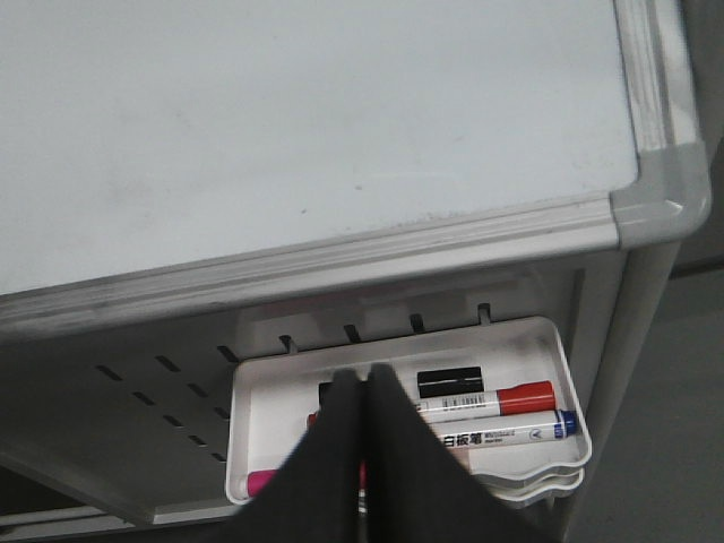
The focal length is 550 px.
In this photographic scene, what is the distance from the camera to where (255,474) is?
0.321 meters

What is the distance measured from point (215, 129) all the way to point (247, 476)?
0.211 metres

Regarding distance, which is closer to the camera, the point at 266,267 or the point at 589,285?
the point at 266,267

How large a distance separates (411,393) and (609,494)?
84.1 cm

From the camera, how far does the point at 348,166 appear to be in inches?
7.74

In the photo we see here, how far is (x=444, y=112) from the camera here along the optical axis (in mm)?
191

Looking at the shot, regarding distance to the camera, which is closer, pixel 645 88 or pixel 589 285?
pixel 645 88

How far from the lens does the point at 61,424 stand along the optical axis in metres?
0.410

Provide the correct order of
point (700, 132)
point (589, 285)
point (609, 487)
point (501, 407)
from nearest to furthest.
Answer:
point (700, 132) → point (589, 285) → point (501, 407) → point (609, 487)

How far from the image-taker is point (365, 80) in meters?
0.193

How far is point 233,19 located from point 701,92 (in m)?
0.161

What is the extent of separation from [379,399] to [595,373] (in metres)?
0.320

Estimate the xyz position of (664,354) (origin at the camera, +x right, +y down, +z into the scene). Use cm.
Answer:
(60.7, 19.3, 113.8)

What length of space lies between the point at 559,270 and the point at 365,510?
0.687 ft

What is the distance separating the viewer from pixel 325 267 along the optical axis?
19.9cm

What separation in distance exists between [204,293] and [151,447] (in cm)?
31.6

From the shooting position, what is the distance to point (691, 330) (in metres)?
1.156

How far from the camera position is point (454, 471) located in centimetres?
7.6

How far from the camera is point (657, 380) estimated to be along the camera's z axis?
110.9 centimetres

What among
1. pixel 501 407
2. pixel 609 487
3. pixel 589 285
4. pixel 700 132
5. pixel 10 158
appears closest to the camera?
pixel 700 132

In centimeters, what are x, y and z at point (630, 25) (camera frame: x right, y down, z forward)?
(8.6, -7.6, 18.1)

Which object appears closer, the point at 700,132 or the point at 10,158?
the point at 700,132

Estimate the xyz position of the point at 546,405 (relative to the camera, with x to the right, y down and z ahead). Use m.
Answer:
(0.100, 0.081, 0.308)
